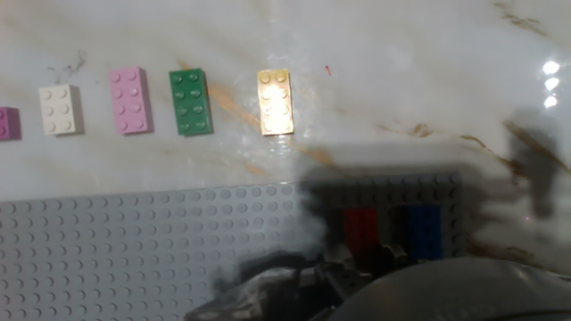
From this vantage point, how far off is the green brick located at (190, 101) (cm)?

about 20.4 centimetres

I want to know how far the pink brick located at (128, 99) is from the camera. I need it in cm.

about 20.4 centimetres

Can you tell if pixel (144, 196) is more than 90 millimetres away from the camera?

yes

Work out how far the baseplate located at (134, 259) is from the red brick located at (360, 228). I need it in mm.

about 119 millimetres

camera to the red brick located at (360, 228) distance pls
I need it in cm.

about 20.7 centimetres

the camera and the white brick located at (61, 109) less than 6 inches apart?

no

